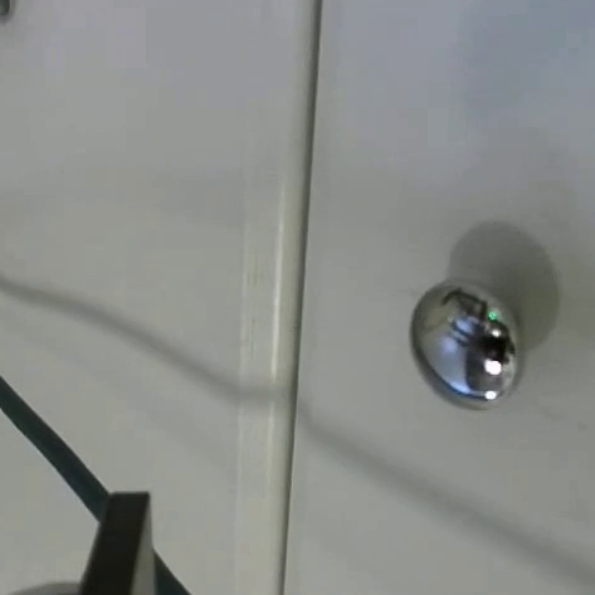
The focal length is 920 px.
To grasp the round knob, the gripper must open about 2.7 cm.
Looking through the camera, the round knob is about 22.3 cm away.
